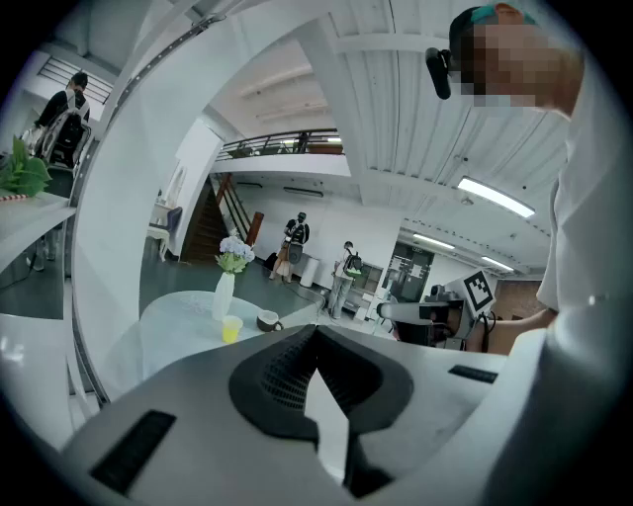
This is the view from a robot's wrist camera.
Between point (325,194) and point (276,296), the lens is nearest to point (276,296).
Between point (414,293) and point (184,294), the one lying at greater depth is point (414,293).
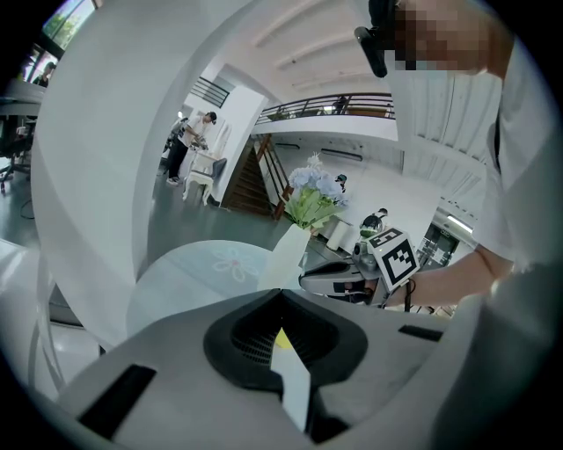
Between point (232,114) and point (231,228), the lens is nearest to point (231,228).
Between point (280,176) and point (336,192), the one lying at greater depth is point (280,176).
